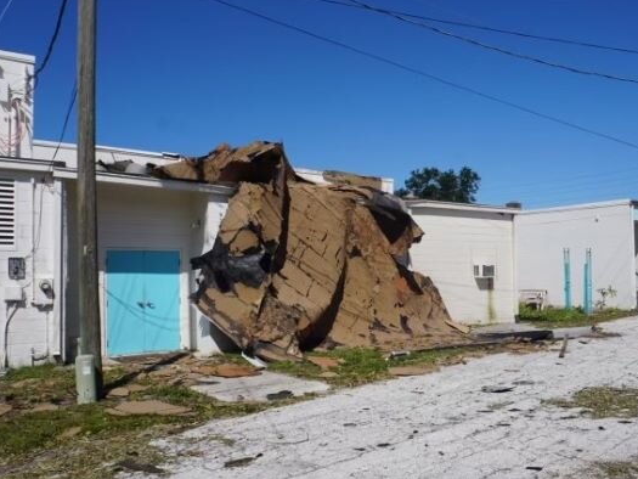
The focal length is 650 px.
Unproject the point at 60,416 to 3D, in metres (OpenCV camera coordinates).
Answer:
(-3.21, 2.21, 8.28)

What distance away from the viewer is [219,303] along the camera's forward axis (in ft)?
43.0

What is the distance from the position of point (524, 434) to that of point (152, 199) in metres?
9.80

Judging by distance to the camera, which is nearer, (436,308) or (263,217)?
(263,217)

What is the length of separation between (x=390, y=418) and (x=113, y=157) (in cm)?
1070

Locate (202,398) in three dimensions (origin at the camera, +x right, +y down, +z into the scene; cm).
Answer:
(-167, 229, 942)

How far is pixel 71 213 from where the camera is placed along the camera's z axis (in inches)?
511

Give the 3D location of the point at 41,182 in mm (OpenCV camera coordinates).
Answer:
(-5104, -1035, 12485)

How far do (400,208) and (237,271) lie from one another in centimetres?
524

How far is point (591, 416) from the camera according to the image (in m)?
7.58

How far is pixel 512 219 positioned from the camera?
2073 centimetres

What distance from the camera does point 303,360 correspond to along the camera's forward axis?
1238cm

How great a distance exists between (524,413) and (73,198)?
952 cm

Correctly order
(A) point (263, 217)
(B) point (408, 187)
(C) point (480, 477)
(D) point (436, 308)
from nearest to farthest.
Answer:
(C) point (480, 477), (A) point (263, 217), (D) point (436, 308), (B) point (408, 187)

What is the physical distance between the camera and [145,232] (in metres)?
14.1

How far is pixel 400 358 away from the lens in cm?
1266

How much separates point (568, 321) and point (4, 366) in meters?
16.8

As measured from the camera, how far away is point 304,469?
597 centimetres

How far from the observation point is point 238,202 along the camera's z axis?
546 inches

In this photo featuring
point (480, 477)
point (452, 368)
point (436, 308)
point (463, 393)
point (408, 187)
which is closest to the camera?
point (480, 477)

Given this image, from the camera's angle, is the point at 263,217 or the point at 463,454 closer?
the point at 463,454

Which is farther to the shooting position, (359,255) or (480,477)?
(359,255)

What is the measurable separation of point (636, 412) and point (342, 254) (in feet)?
26.8
